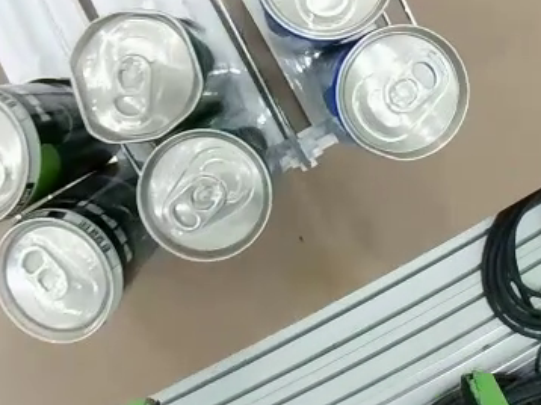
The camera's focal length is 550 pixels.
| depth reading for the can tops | 202 mm |
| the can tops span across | 51 mm |
